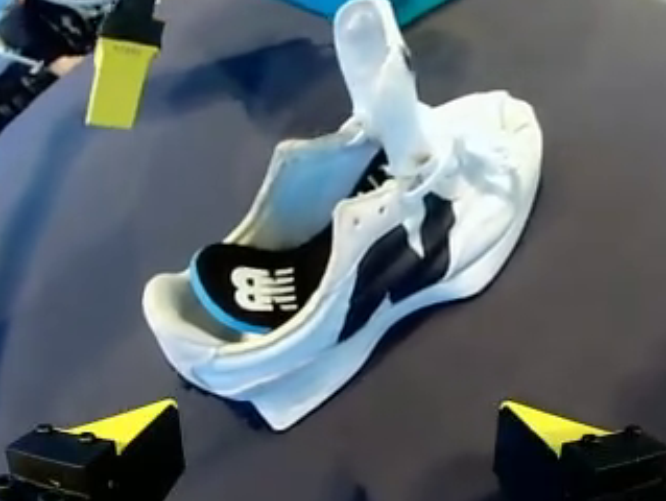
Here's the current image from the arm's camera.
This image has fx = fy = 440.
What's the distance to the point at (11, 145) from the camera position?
66.3 cm.
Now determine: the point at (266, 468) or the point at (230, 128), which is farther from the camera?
The point at (230, 128).
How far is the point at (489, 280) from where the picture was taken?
27.1 cm.
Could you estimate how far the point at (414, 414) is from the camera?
25.1 cm.
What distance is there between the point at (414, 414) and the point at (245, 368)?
10.9 cm.
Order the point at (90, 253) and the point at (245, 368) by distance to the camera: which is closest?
The point at (245, 368).
